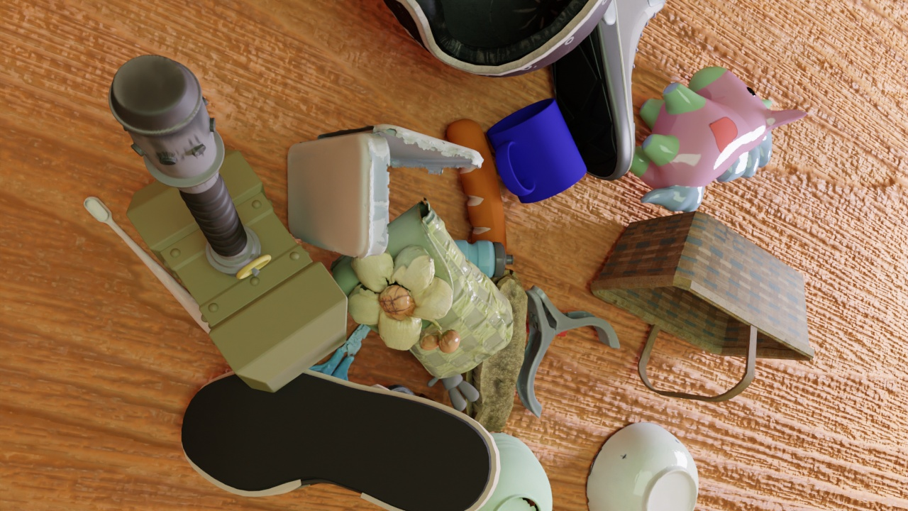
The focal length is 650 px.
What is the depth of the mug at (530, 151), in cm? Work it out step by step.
Edges: (515, 111), (554, 196)
Actual size parallel to the image plane: about 9.8 cm
Size in pixels = sqrt((554 - 515)^2 + (196 - 111)^2) = 94 px
Distance from the camera = focal length * actual size / size in pixels = 650 * 9.8 / 94 = 67.8 cm
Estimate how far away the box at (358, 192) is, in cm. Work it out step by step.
Edges: (287, 165), (481, 165)
Actual size parallel to the image plane: about 16.6 cm
Size in pixels = 481 - 287 = 194 px
Distance from the camera = focal length * actual size / size in pixels = 650 * 16.6 / 194 = 55.6 cm
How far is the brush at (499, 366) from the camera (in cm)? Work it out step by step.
Edges: (515, 273), (481, 424)
Actual size parallel to the image plane: about 16.9 cm
Size in pixels = sqrt((515 - 481)^2 + (424 - 273)^2) = 155 px
Distance from the camera = focal length * actual size / size in pixels = 650 * 16.9 / 155 = 70.9 cm
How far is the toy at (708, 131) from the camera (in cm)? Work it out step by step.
Edges: (642, 202), (796, 109)
Actual size parallel to the image plane: about 21.5 cm
Size in pixels = sqrt((796 - 642)^2 + (202 - 109)^2) = 180 px
Distance from the camera = focal length * actual size / size in pixels = 650 * 21.5 / 180 = 77.6 cm
